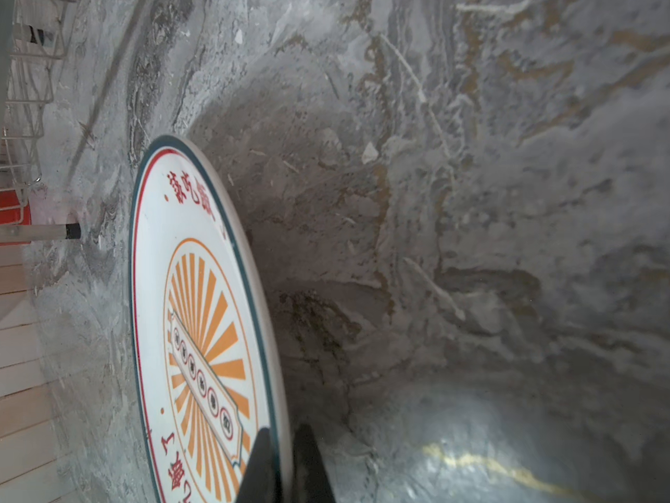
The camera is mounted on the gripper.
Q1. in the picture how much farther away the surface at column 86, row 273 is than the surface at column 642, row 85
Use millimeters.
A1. I'd say 251 millimetres.

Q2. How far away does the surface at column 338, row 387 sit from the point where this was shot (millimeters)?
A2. Approximately 135 millimetres.

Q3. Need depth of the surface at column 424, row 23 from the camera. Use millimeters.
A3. Maybe 102 millimetres.

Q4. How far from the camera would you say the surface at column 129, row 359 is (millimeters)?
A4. It's about 272 millimetres away.

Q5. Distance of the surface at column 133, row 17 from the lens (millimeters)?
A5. About 210 millimetres.

